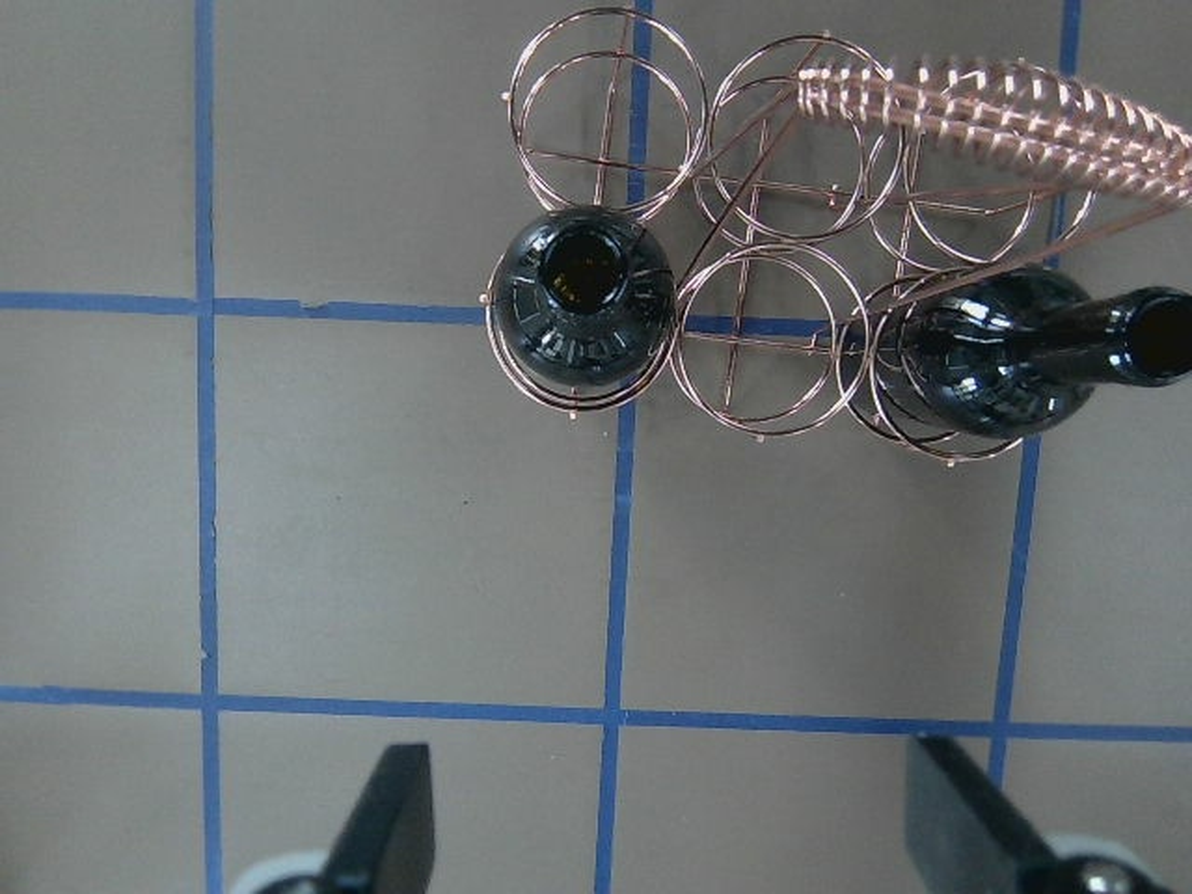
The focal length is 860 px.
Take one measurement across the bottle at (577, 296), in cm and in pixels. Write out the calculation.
True size ≈ 7.2 cm
Endpoints: (490, 296), (673, 296)
Size in pixels = 673 - 490 = 183 px
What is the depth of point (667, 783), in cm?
53.0
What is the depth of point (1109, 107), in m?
0.17
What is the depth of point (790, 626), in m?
0.52
